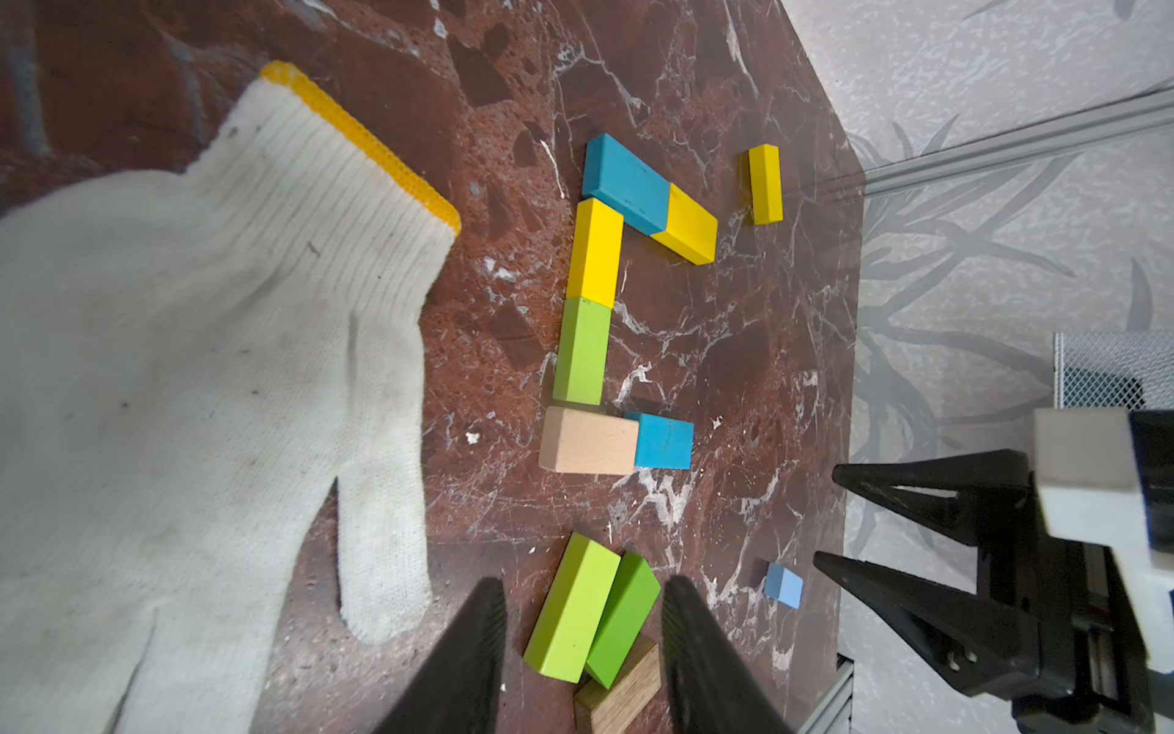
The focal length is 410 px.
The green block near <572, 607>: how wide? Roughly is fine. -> Around 3 centimeters across.
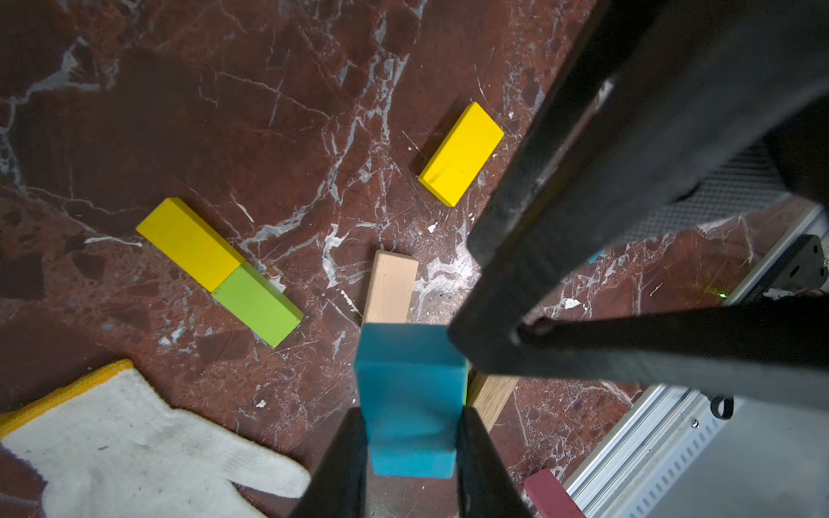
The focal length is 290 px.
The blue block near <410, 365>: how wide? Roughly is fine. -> Around 3 centimeters across.
